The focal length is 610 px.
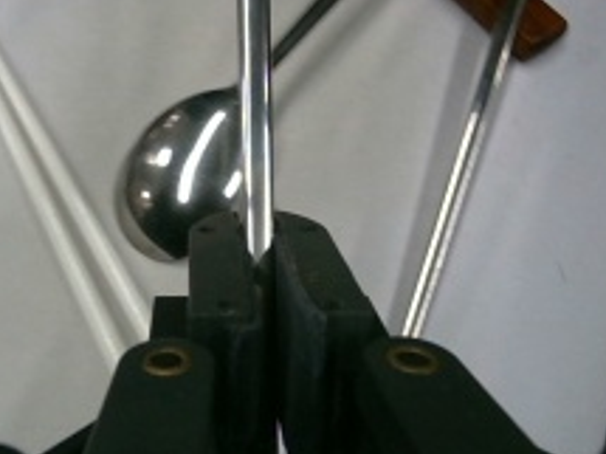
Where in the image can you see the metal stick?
(252, 52)

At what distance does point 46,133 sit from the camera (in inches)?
7.22

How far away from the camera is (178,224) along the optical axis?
169 millimetres

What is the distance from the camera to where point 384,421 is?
66 millimetres

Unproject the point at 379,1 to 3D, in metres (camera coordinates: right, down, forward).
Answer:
(0.024, -0.074, 0.206)

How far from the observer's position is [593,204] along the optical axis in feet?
0.60

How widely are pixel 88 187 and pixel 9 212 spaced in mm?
25

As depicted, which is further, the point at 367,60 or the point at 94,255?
the point at 367,60

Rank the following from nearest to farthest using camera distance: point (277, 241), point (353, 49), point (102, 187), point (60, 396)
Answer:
point (277, 241) < point (60, 396) < point (102, 187) < point (353, 49)

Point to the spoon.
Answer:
[176,170]

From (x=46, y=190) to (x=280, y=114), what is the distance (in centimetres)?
7.5

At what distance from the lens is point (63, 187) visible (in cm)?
17.7

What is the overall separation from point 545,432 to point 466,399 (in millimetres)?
106

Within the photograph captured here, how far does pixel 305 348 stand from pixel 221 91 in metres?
0.11

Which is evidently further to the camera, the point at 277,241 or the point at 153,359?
the point at 277,241

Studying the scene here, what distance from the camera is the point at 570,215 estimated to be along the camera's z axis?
0.592ft

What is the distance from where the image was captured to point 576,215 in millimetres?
181

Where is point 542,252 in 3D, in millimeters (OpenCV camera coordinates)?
(63, 7, 176)

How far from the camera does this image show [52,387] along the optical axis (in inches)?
6.14
